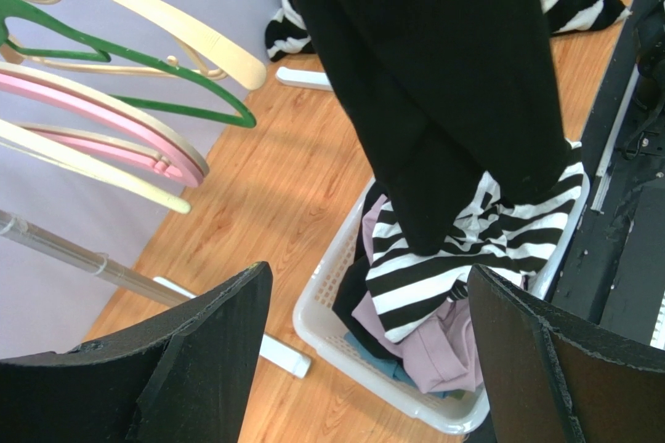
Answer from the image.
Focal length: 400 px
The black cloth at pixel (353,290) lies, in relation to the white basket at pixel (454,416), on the left side of it in the image.
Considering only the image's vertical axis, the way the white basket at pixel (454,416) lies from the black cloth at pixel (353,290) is down.
